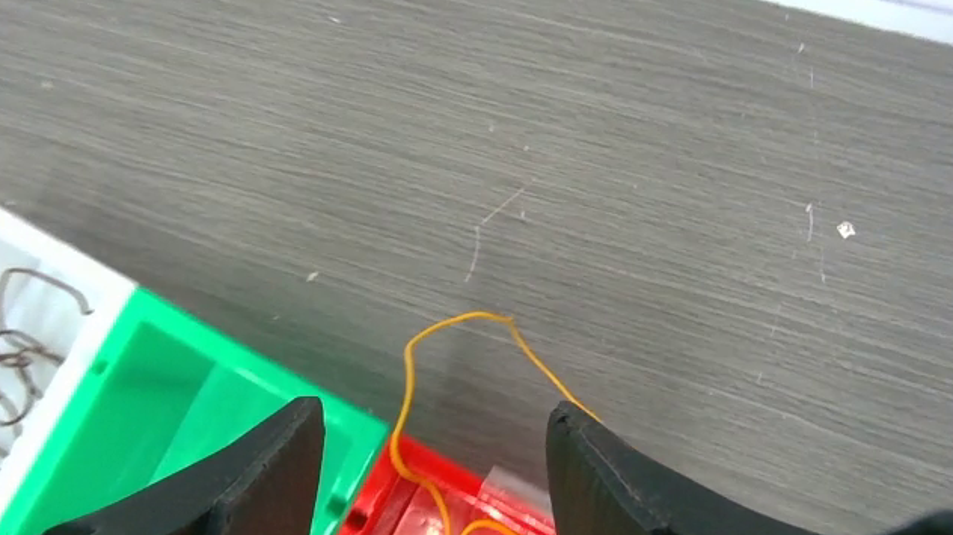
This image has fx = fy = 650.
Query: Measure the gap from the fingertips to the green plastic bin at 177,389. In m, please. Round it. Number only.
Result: 0.20
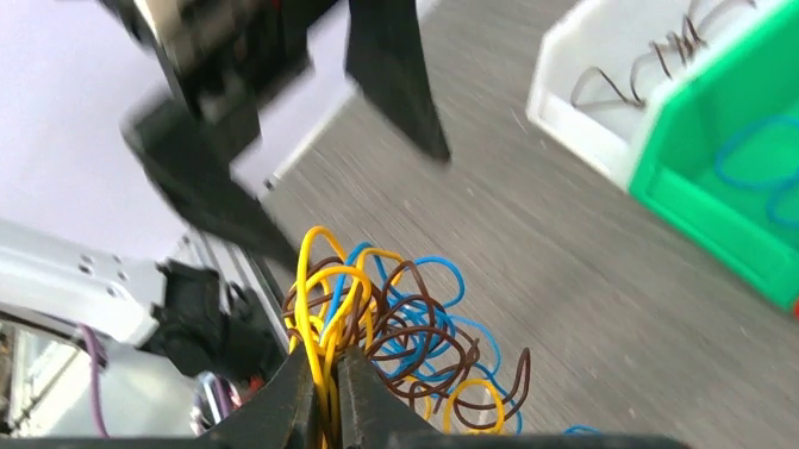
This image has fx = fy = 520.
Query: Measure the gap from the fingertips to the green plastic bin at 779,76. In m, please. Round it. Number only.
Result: 0.35
